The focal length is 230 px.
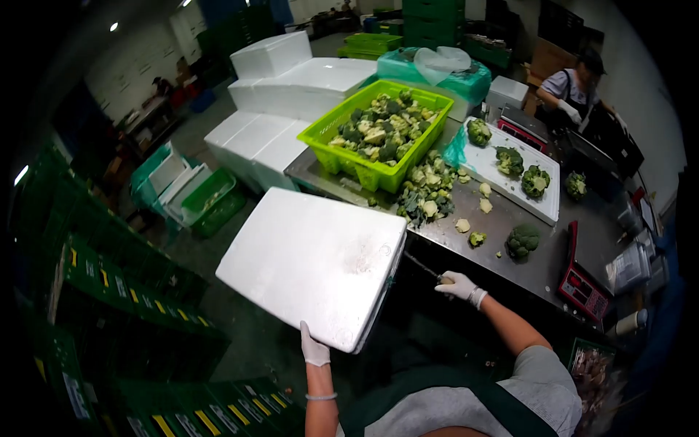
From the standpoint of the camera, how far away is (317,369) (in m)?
0.417

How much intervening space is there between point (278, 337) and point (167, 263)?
3.215 feet

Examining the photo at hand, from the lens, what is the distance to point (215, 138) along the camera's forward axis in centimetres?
149.9

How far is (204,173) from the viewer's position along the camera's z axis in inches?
71.42

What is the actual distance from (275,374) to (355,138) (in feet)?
4.853

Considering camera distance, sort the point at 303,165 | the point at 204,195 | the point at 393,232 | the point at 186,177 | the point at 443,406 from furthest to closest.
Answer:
the point at 204,195 → the point at 186,177 → the point at 303,165 → the point at 393,232 → the point at 443,406

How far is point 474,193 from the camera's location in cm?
76.1

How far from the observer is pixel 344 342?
0.482 m

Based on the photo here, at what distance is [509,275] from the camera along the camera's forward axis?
0.571m

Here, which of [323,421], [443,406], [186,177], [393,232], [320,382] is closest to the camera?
[443,406]

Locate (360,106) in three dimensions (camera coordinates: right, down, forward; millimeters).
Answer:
(48, -563, 969)

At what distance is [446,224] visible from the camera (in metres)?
0.701

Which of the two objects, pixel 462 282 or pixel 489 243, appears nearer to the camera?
pixel 462 282

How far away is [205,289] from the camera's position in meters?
1.560

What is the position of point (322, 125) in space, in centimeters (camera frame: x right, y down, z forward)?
(-11.4, -40.2, 84.9)

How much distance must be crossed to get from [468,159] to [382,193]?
1.349 ft

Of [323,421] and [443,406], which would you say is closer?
[443,406]

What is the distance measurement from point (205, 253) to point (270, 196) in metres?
1.424

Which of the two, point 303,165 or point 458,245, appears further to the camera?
point 303,165

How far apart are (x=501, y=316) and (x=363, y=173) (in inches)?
23.05

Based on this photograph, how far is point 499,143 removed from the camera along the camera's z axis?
2.926 ft

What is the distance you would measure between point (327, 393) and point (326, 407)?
0.041 meters

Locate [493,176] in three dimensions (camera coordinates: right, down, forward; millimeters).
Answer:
(583, -193, 764)
